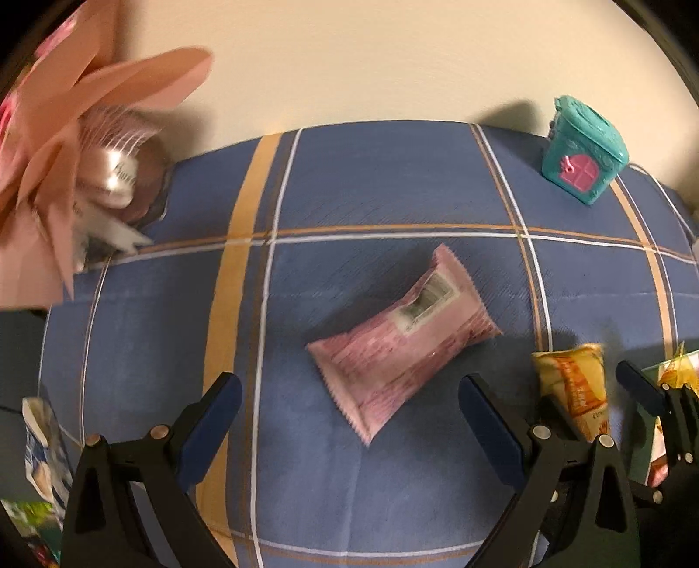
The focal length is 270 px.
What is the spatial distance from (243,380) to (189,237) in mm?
148

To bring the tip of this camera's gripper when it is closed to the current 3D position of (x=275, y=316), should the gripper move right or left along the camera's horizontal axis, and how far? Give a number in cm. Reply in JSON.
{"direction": "left", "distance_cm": 4.9}

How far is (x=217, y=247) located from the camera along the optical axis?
0.208 metres

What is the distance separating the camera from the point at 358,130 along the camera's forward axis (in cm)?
24.3

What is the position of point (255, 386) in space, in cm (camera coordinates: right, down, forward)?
(-6.2, 5.7, 16.5)

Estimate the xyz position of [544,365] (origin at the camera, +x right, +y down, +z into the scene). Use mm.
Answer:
(118, 39, 128)

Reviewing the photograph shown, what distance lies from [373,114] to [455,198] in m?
0.141

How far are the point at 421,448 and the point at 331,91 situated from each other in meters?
0.321

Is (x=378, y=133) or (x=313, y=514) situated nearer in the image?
(x=313, y=514)

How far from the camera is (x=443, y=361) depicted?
0.431 ft

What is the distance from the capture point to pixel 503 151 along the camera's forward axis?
0.216 m

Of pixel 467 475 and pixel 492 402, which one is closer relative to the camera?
pixel 492 402

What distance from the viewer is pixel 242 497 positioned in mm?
137

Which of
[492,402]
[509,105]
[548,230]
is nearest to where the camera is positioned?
[492,402]

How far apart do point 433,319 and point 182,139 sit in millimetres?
349

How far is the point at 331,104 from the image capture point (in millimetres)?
232

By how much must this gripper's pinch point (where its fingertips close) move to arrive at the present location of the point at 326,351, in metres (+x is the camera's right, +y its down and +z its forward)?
(-0.012, -0.007, 0.016)

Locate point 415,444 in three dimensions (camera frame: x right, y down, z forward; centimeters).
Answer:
(4.1, 8.6, 14.2)

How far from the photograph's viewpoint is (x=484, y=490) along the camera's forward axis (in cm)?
12.4

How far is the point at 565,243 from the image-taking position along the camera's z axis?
6.80 inches

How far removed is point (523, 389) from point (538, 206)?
0.527 ft

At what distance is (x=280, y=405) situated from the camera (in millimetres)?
159

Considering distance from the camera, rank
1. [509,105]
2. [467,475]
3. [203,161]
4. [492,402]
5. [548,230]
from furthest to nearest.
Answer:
1. [203,161]
2. [509,105]
3. [548,230]
4. [467,475]
5. [492,402]

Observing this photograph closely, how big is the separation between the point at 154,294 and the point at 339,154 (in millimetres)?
219

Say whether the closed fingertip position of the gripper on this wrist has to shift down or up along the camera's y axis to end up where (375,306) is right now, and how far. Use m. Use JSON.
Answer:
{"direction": "up", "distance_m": 0.030}

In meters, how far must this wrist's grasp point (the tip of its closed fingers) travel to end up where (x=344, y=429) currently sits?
0.048

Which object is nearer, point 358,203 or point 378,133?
point 358,203
